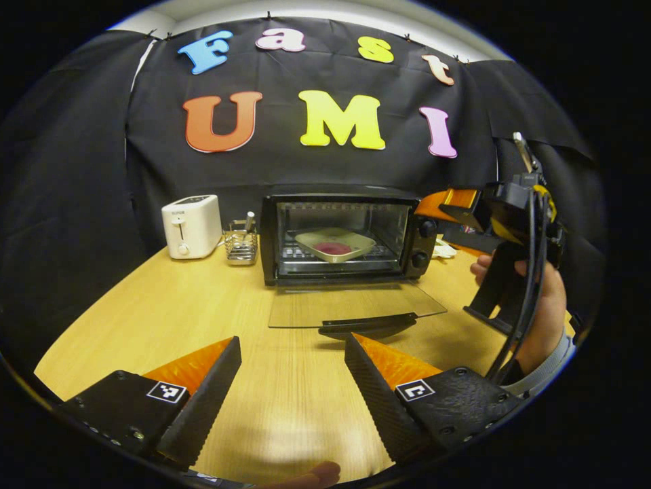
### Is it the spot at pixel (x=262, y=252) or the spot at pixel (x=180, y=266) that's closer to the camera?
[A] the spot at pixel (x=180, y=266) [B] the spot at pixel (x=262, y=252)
B

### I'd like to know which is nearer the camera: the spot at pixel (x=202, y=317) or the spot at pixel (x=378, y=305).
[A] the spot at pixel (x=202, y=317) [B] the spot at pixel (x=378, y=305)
A

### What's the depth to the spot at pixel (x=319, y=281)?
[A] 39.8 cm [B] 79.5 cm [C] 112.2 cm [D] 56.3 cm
A

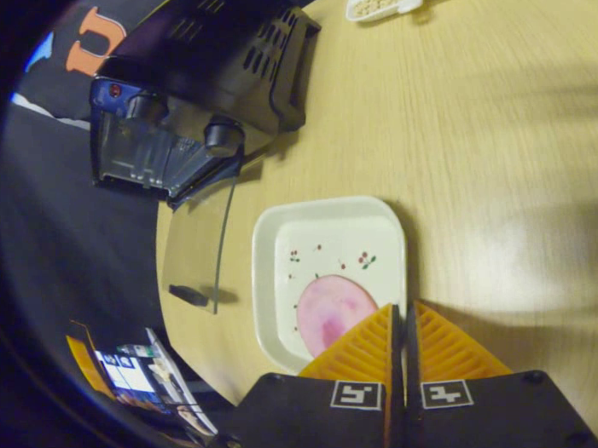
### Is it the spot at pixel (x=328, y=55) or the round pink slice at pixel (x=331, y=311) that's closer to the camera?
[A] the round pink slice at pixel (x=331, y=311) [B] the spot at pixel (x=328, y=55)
A

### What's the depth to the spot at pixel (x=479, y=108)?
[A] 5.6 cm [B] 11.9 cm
B

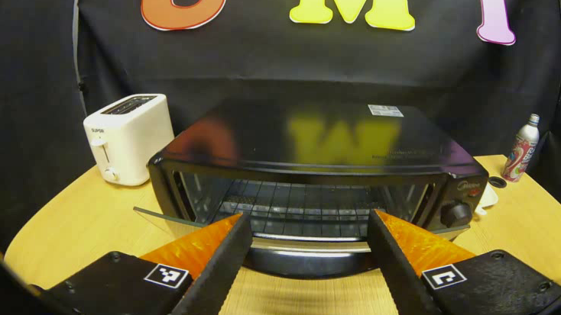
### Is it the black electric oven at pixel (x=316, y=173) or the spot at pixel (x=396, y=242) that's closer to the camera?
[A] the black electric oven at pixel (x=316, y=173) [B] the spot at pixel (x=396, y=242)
B

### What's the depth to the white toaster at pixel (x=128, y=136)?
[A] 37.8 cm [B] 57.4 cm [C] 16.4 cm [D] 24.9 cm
A

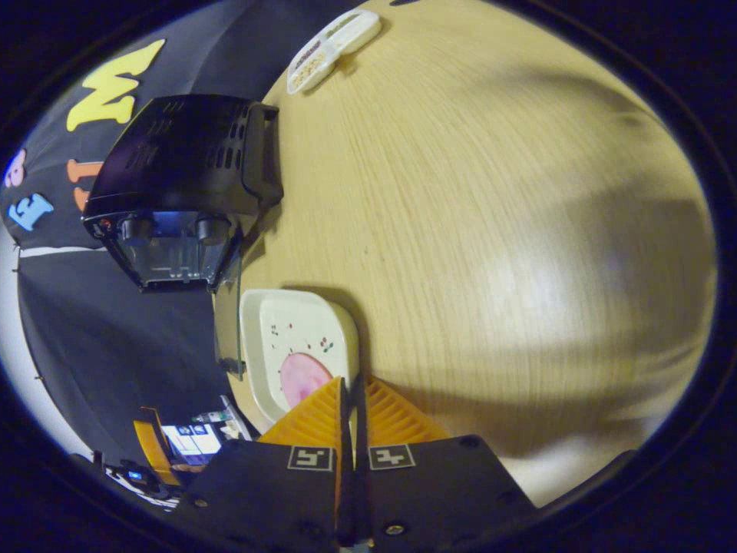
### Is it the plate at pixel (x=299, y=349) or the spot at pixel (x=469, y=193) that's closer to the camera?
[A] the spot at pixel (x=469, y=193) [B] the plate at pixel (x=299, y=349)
A

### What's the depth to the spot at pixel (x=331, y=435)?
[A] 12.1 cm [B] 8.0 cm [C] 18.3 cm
B

